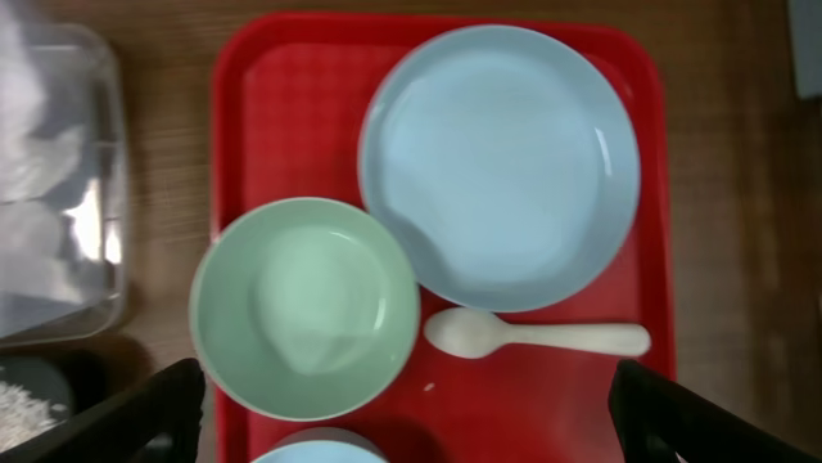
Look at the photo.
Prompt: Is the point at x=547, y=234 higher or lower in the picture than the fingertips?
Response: higher

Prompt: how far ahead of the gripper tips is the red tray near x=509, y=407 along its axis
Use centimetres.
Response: 13.1 cm

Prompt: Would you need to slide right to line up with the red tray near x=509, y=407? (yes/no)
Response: yes

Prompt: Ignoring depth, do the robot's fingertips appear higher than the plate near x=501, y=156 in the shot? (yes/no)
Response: no

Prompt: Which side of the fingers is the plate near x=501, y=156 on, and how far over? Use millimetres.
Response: right 62 mm

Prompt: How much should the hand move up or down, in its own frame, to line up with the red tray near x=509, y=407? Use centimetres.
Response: down 15.8 cm

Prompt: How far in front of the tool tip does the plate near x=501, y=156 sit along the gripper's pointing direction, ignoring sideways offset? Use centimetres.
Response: 21.0 cm

